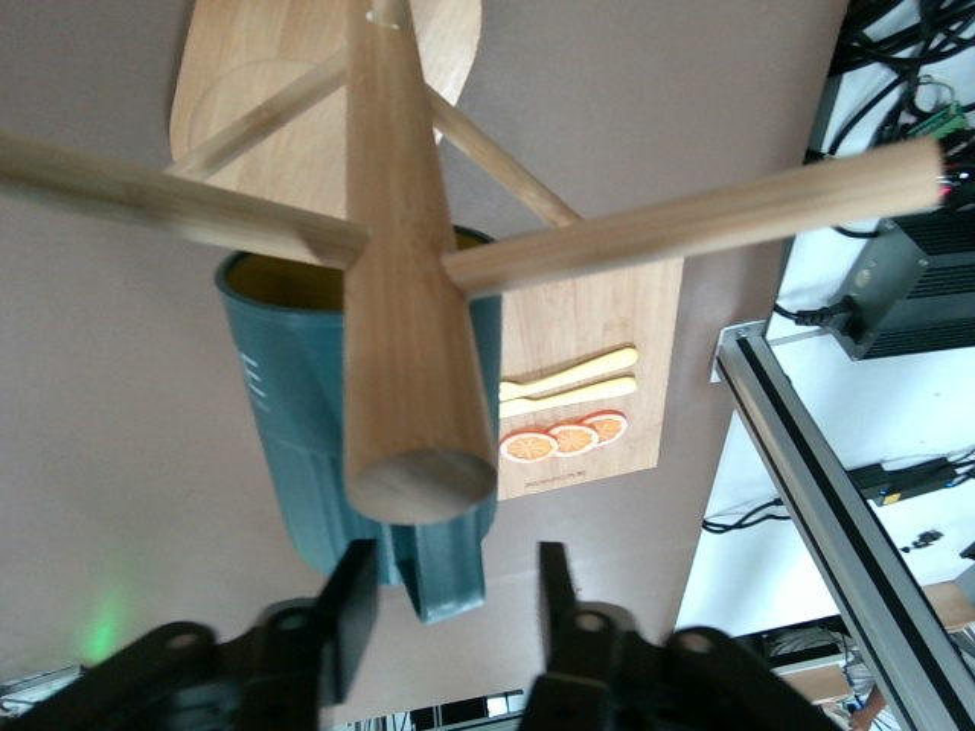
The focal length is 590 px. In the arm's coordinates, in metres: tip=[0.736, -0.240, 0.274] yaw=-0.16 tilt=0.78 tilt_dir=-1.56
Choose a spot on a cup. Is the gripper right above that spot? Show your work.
Cup: pixel (328, 411)
Spot straight below the gripper: (455, 595)
Error right in the picture ≈ -0.024 m
Error up in the picture ≈ 0.050 m
Picture right, in the arm's axes = (cos(yaw), sin(yaw)) = (cos(-0.16), sin(-0.16)) = (0.987, -0.159)
Picture up, in the arm's axes = (-sin(yaw), cos(yaw)) = (0.159, 0.987)
Move = error right × picture right + error up × picture up = -0.024 × (0.987, -0.159) + 0.050 × (0.159, 0.987) = (-0.016, 0.053) m
Goal = tip + move = (0.736, -0.240) + (-0.016, 0.053) = (0.720, -0.187) m
Length of the move = √((-0.016)² + 0.053²) = 0.055 m
Lined up (within 0.02 m)? 0.055 ≥ 0.02, so no
